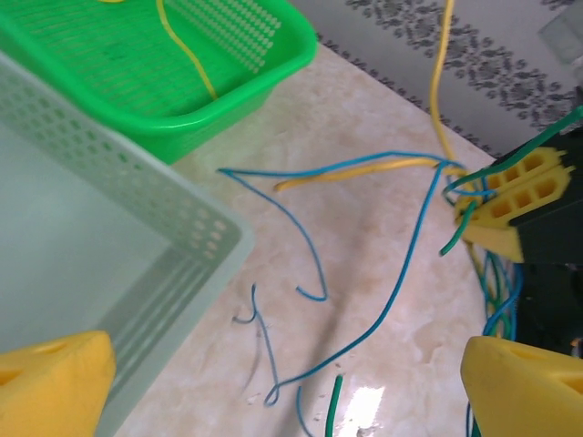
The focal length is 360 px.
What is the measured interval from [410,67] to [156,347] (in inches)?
23.27

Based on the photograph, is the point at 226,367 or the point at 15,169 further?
the point at 15,169

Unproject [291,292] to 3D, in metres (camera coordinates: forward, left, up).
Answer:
(0.327, -0.006, -0.065)

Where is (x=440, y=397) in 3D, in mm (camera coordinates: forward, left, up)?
(319, -140, -158)

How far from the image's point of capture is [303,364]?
0.296 m

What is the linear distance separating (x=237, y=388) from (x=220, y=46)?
0.392 meters

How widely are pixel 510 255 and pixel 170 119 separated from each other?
0.778ft

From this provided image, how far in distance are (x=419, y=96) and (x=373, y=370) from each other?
0.493m

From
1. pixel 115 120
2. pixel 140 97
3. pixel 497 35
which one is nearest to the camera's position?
pixel 115 120

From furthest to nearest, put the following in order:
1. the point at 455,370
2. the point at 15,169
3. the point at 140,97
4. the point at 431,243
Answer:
1. the point at 431,243
2. the point at 140,97
3. the point at 455,370
4. the point at 15,169

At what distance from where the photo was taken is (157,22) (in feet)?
1.483

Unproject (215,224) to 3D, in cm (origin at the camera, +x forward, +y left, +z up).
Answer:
(26.0, 5.1, -0.2)

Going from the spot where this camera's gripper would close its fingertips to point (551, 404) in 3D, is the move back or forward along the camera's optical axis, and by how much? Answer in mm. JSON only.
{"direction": "back", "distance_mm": 29}

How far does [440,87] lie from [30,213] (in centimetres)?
59.9

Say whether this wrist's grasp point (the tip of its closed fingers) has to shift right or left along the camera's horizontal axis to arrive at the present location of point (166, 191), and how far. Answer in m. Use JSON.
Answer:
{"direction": "left", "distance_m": 0.089}

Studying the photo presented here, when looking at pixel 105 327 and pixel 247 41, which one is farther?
pixel 247 41

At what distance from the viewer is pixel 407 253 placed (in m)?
0.394

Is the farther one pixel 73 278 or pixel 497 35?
pixel 497 35

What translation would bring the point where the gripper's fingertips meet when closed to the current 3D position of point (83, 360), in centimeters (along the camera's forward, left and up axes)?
(-1.2, 4.8, 0.2)

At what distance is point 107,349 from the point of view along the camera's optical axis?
9.3 cm

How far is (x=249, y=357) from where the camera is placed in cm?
28.6

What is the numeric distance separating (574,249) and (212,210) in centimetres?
21.4

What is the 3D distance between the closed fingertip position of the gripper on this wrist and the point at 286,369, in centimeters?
21.4

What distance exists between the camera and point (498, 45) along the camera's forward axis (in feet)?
1.704

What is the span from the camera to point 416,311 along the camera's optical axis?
0.359 meters

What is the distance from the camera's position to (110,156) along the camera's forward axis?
0.878ft

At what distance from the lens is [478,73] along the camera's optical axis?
55.5 centimetres
